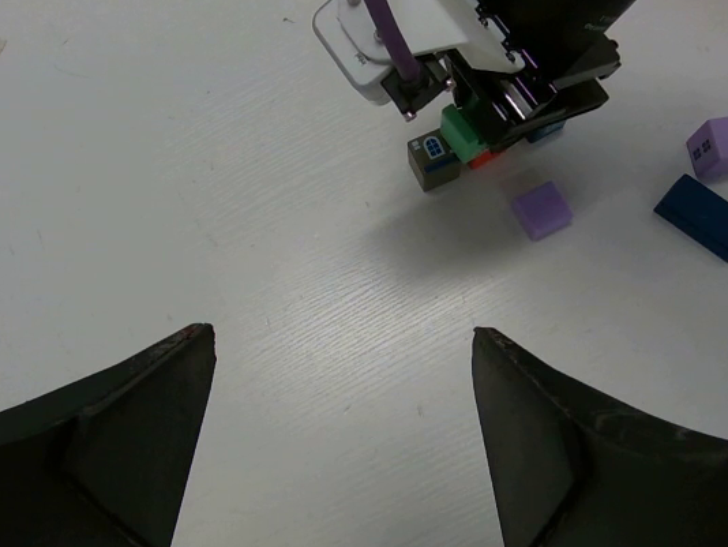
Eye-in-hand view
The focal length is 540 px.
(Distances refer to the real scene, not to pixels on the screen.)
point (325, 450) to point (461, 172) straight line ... 21.9 centimeters
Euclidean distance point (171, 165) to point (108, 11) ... 16.8 centimeters
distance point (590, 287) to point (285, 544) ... 26.6 centimeters
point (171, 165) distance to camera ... 42.1 centimeters
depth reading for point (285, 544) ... 34.3 centimeters
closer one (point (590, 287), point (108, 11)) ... point (590, 287)
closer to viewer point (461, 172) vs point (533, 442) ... point (533, 442)
